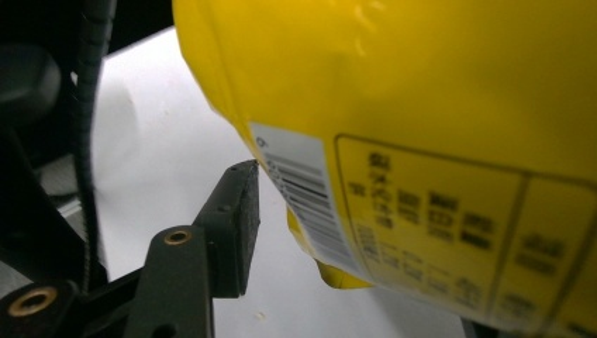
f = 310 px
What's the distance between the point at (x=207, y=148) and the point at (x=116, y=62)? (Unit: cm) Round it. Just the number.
19
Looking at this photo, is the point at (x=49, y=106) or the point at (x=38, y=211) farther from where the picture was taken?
point at (x=38, y=211)
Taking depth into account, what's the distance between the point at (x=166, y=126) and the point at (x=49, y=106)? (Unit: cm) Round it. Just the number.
7
